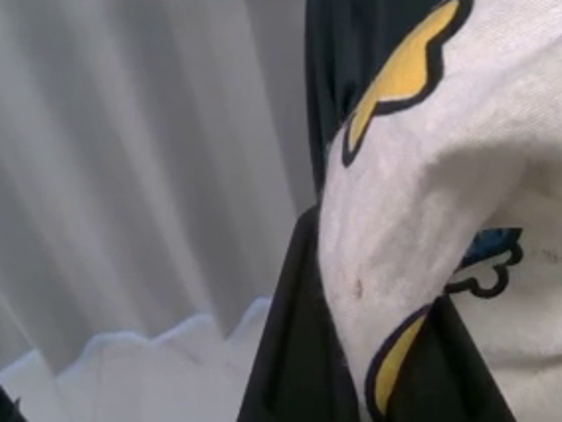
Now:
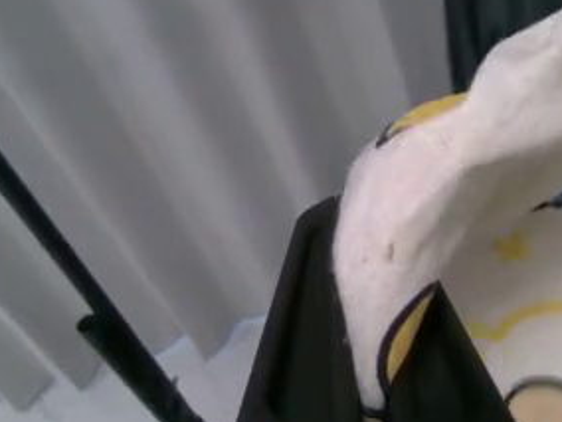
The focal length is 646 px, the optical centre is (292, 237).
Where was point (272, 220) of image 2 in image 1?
[131, 232]
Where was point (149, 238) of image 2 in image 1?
[0, 249]
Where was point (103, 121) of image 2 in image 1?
out of view
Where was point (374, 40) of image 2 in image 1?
[245, 70]
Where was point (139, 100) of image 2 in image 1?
out of view
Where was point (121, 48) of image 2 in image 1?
out of view
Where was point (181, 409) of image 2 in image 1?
out of view
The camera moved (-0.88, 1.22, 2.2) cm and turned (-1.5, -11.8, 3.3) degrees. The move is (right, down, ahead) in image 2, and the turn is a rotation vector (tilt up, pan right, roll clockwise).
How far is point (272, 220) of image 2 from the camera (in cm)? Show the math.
In image 1: (131, 232)
Lens distortion: small
Without the rotation = (131, 232) rotated by (1.5, 11.8, -3.3) degrees = (267, 221)
Parallax in x = 267 - 272 = -5 px, too small to triangulate
Depth by eye ≈ 141.8 cm
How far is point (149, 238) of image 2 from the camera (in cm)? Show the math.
In image 1: (0, 249)
Lens distortion: small
Without the rotation = (0, 249) rotated by (1.5, 11.8, -3.3) degrees = (149, 244)
Parallax in y = 244 - 238 = 6 px, too small to triangulate
Depth by eye ≈ 141.3 cm
